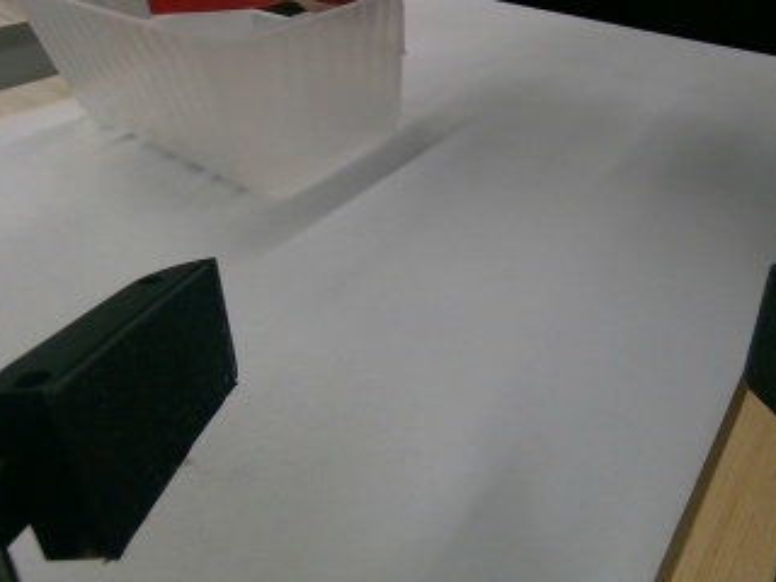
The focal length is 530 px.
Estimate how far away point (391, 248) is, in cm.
27.5
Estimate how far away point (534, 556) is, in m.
0.16
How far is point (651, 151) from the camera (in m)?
0.36
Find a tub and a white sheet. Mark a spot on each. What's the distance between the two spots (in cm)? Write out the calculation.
Tub: pixel (255, 83), depth ≈ 26.2 cm
White sheet: pixel (522, 301), depth ≈ 24.6 cm
Offset across the image ≈ 17.0 cm
Depth offset = 26.2 - 24.6 = 1.6 cm
Straight-line distance = √(offset across the image² + depth offset²) = √(17.0² + 1.6²) = 17.1 cm
